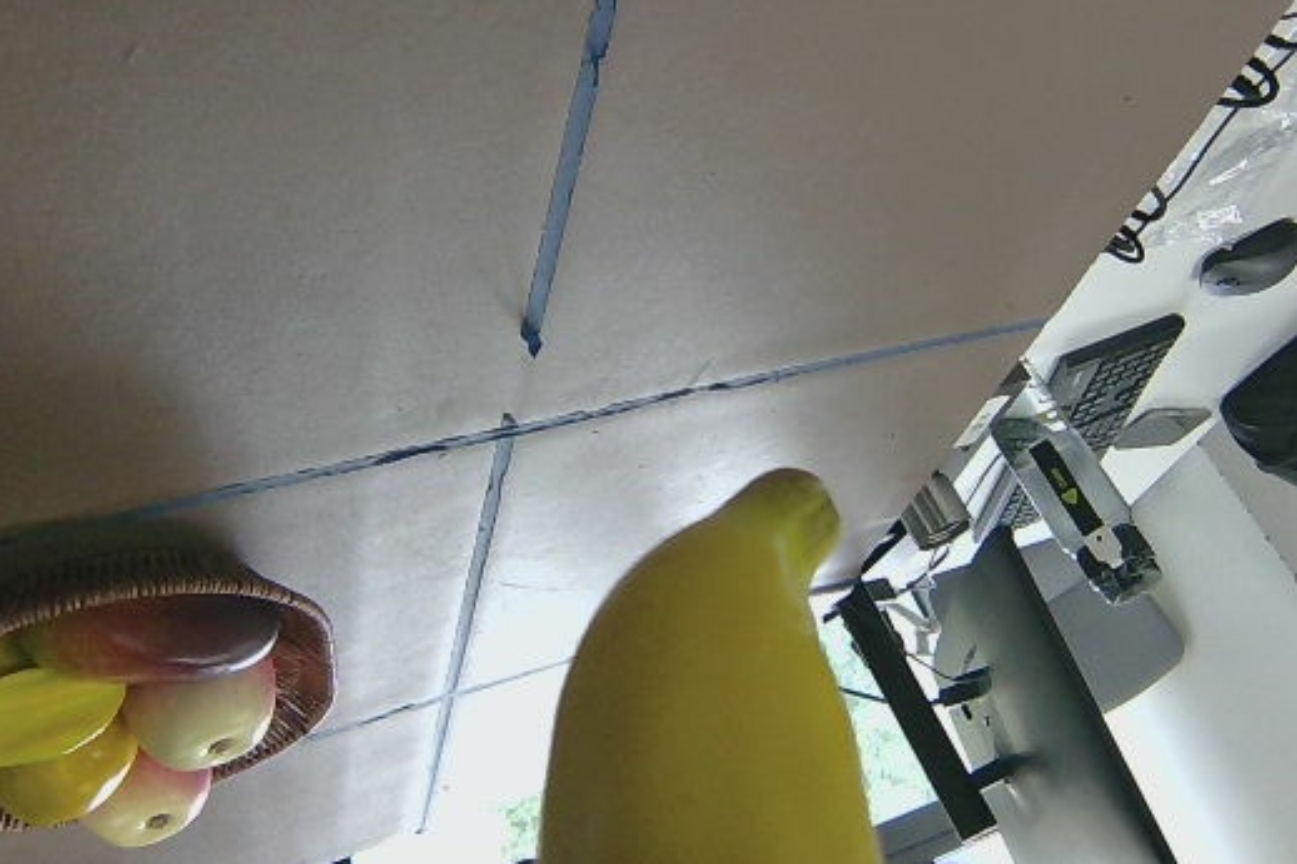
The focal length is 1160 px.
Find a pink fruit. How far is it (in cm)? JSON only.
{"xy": [189, 637], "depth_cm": 58.0}
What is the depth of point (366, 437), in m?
0.60
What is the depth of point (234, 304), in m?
0.48
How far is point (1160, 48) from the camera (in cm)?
60.3
